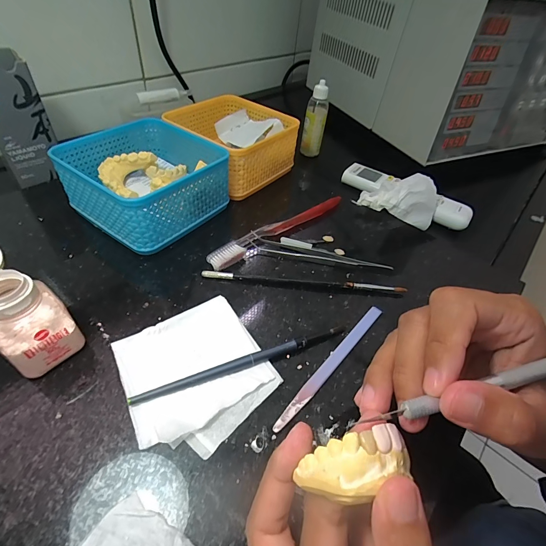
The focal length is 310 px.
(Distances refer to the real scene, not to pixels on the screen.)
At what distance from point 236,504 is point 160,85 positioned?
0.603 m

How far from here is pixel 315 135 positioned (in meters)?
0.492

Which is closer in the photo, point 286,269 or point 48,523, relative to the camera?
point 48,523

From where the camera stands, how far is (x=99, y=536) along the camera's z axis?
16.1 cm

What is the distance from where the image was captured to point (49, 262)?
28.5 cm

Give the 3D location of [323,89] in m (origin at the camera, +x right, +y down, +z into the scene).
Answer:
(0.072, -0.261, 0.446)

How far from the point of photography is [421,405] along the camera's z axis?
135 mm

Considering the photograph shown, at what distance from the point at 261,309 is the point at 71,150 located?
0.820ft

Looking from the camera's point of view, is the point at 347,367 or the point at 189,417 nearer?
the point at 189,417

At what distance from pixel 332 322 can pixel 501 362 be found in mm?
128

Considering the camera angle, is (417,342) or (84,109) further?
(84,109)

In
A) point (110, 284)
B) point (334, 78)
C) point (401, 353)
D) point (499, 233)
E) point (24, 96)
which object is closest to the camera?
point (401, 353)

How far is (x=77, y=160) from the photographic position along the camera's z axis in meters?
0.322

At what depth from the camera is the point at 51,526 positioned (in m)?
0.162

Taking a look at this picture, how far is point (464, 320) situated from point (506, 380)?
0.036 m

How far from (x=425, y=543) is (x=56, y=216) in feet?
1.278

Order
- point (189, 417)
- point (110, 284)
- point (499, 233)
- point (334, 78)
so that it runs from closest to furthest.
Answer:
point (189, 417) < point (110, 284) < point (499, 233) < point (334, 78)

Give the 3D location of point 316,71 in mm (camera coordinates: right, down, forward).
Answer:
(86, -398, 620)

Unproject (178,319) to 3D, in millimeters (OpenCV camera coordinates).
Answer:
(-72, 36, 239)

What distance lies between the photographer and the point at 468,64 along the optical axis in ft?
1.350

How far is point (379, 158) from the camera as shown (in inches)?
21.72

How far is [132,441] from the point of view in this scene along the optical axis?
193 millimetres

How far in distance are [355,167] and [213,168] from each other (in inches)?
9.87
